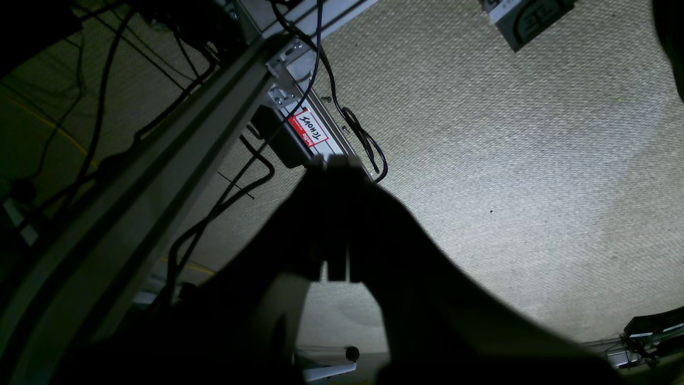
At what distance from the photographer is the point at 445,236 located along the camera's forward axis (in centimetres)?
81.3

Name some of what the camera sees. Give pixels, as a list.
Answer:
- red-and-white sticker [308, 128]
- aluminium frame rail [160, 177]
